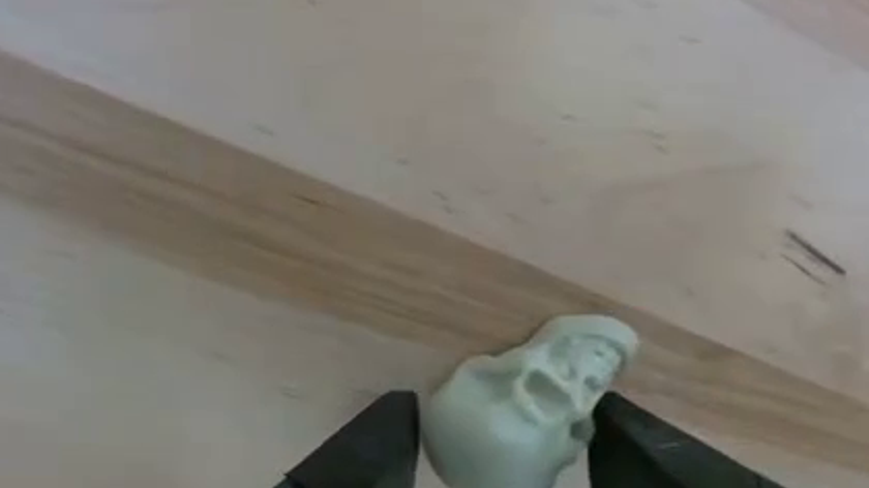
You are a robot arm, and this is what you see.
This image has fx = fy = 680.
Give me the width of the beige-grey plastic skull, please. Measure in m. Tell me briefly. Around 0.020 m, I'd say.
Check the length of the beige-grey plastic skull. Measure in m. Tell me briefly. Looks like 0.033 m.
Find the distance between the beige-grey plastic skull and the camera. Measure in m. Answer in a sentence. I'd estimate 0.094 m.
